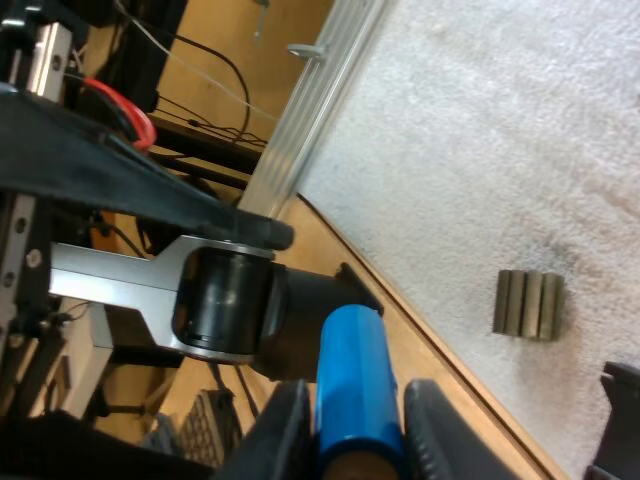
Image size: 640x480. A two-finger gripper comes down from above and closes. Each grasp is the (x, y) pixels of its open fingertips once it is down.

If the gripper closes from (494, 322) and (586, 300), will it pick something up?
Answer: Yes

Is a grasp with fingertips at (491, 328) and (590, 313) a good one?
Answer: Yes

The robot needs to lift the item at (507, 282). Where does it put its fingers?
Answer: [[532, 355], [541, 261]]

